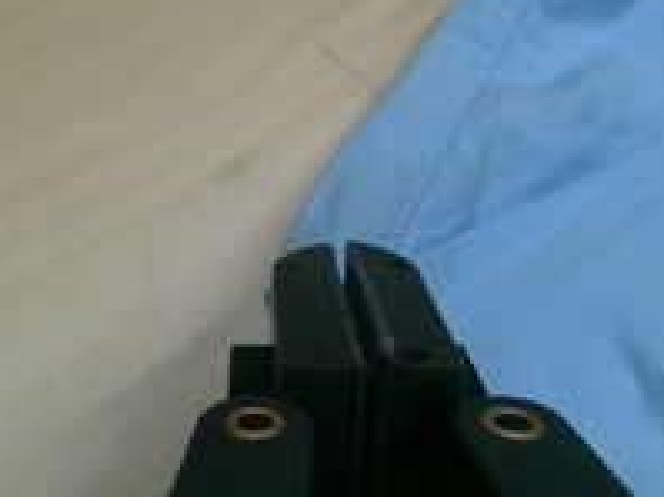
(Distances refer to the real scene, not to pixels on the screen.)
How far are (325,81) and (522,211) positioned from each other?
0.055 m

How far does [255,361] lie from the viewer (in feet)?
0.291

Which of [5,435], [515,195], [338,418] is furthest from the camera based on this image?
[515,195]

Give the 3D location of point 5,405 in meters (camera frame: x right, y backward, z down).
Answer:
(-0.056, -0.120, 0.027)

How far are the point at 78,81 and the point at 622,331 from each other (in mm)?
127

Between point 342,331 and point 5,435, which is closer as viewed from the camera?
point 342,331

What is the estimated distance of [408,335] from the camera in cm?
8.2

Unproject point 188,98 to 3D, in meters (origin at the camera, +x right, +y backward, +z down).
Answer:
(-0.033, -0.165, -0.035)

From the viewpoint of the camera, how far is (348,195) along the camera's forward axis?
15.0cm

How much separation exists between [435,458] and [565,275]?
7.7 cm

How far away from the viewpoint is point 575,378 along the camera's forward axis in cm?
12.9

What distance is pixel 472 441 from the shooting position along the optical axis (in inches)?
2.76

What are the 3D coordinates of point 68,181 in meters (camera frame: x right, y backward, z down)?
(-0.055, -0.147, -0.014)

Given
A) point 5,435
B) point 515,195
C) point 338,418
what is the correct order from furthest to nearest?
point 515,195, point 5,435, point 338,418

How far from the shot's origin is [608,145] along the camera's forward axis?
0.579 feet

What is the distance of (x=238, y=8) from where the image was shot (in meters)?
0.185

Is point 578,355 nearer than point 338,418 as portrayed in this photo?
No

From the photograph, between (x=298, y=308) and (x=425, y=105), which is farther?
(x=425, y=105)

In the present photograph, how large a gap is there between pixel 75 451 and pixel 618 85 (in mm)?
151

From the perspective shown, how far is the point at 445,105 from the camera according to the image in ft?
0.566

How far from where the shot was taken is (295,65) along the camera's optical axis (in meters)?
0.176

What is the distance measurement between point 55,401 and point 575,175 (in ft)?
0.403

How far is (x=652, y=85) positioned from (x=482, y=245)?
2.96 inches
